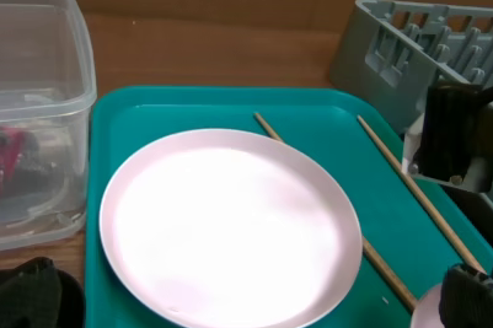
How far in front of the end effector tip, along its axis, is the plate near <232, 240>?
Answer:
around 6.1 inches
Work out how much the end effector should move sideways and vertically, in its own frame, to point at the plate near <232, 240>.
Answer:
0.5 inches to the left / 4.7 inches down
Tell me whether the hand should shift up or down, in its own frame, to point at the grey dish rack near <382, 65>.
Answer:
down
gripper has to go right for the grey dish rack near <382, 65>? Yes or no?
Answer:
yes
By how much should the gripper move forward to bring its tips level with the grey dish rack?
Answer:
around 14.3 inches
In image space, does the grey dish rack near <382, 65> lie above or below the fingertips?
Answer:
above
